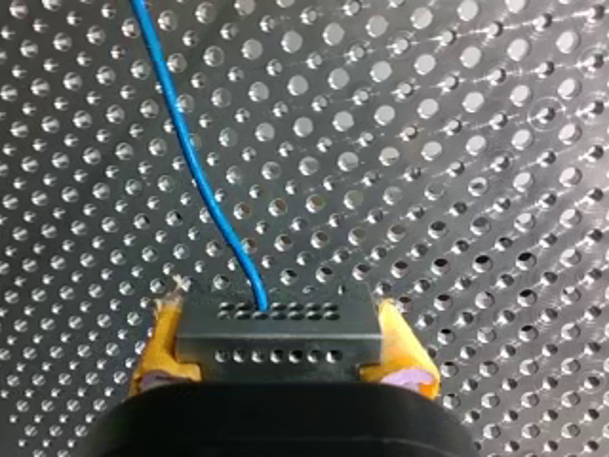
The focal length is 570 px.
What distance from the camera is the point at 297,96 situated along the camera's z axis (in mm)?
284

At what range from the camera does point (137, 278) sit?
331 mm

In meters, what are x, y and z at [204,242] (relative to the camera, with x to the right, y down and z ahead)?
(-0.056, 0.008, 0.317)

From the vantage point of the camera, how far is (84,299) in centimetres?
34.3

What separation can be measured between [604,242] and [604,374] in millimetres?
72

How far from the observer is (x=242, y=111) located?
0.294 meters

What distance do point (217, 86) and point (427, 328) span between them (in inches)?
6.60

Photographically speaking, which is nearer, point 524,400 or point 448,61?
point 448,61

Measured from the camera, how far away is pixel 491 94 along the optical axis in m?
0.270

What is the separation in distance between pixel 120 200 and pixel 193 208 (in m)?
0.043

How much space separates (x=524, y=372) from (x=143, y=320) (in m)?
0.216

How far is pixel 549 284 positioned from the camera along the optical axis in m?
0.294

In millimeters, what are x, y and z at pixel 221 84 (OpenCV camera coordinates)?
(-42, -72, 288)

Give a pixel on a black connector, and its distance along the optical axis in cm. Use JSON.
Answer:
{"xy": [278, 353], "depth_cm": 12.3}

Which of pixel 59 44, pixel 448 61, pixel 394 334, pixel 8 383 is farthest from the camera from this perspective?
pixel 8 383

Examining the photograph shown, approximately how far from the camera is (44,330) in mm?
355

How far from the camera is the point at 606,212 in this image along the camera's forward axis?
27.8 centimetres

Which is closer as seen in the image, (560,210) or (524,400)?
(560,210)

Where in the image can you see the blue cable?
(196,162)
